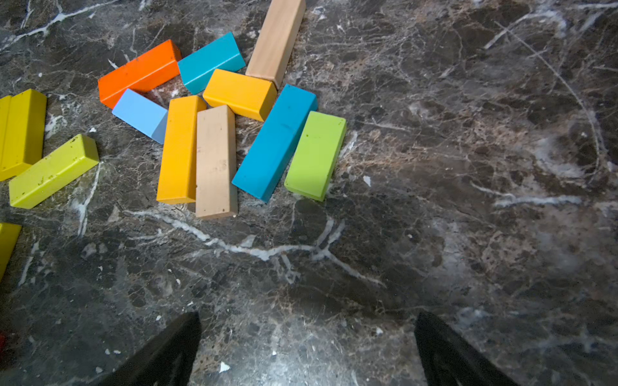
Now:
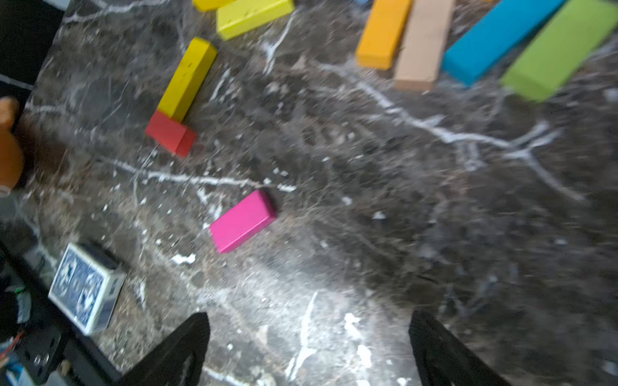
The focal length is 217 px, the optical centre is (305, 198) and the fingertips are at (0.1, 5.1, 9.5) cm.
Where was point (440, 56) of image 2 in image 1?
[229, 186]
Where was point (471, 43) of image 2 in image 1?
[249, 167]
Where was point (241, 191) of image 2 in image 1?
out of view
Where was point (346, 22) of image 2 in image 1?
[151, 163]
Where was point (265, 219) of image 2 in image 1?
out of view
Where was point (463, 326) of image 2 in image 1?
out of view
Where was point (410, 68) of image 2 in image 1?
[206, 204]
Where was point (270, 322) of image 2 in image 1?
out of view
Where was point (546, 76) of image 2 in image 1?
[309, 185]
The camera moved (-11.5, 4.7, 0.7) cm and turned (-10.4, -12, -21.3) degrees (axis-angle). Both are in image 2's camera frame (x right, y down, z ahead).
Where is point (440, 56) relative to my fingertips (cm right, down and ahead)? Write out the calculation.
Same point in image 1: (229, 186)
Lens distortion: small
Corrected for the turn = (229, 186) rotated by (10.4, 12, 21.3) degrees = (291, 129)
Disparity in x = 291 - 440 = -149 px
Pixels from centre = 291 - 305 = -14 px
Depth = (focal length · move right - pixels from centre · move ahead) / disparity = (217 · (-11.5) - (-14) · 0.7) / (-149) = (-2495.5 - (-9.8)) / (-149) = -2485.7 / (-149) = 16.7 cm
Right of the camera ≈ 10.4 cm
Down from the camera ≈ -10.2 cm
Offset = (right, down, depth) - fingertips = (10.4, -10.2, 16.7) - (0.1, 5.1, 9.5) = (10.3, -15.3, 7.2) cm
If I closed now, would that point be between the fingertips? no
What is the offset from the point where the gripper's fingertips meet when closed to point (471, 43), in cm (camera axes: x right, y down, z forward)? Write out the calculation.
Same point in image 1: (249, 167)
Lens distortion: small
Corrected for the turn = (249, 167) rotated by (10.4, 12, 21.3) degrees = (316, 117)
Disparity in x = 316 - 471 = -155 px
Pixels from centre = 316 - 305 = 11 px
Depth = (focal length · move right - pixels from centre · move ahead) / disparity = (217 · (-11.5) - 11 · 0.7) / (-155) = (-2495.5 - 7.7) / (-155) = -2503.2 / (-155) = 16.1 cm
Right of the camera ≈ 12.3 cm
Down from the camera ≈ -10.7 cm
Offset = (right, down, depth) - fingertips = (12.3, -10.7, 16.1) - (0.1, 5.1, 9.5) = (12.2, -15.8, 6.6) cm
If I closed now, would that point be between the fingertips? no
